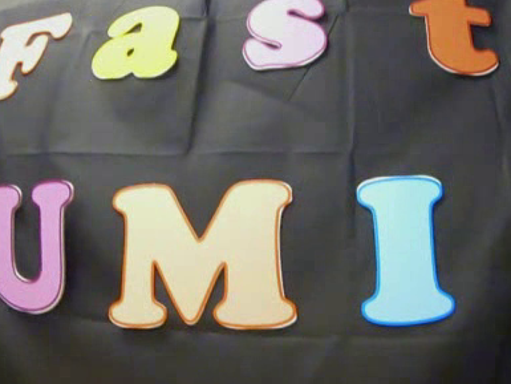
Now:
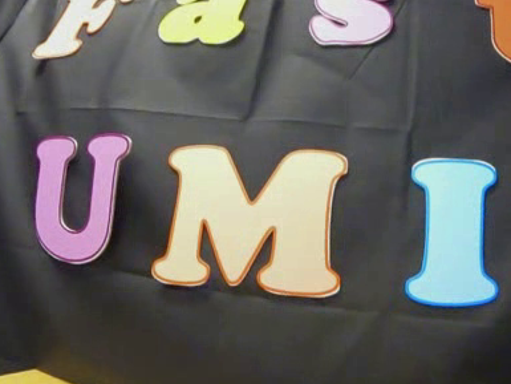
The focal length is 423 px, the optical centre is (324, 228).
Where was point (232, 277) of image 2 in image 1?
[189, 315]
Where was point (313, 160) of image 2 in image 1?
[257, 190]
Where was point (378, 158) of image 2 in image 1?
[322, 183]
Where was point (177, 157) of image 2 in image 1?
[120, 198]
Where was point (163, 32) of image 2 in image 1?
[97, 68]
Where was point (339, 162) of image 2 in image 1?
[282, 191]
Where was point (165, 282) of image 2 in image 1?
[124, 325]
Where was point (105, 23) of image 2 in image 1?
[39, 61]
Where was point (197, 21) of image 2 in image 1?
[129, 54]
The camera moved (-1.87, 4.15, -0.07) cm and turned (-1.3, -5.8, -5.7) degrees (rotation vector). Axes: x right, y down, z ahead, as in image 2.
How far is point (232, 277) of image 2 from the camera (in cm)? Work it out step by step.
Match in image 1: (189, 315)
Lens distortion: too large to triangulate
Estimated depth ≈ 79.0 cm
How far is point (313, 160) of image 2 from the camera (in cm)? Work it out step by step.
Match in image 1: (257, 190)
Lens distortion: too large to triangulate
Estimated depth ≈ 82.1 cm
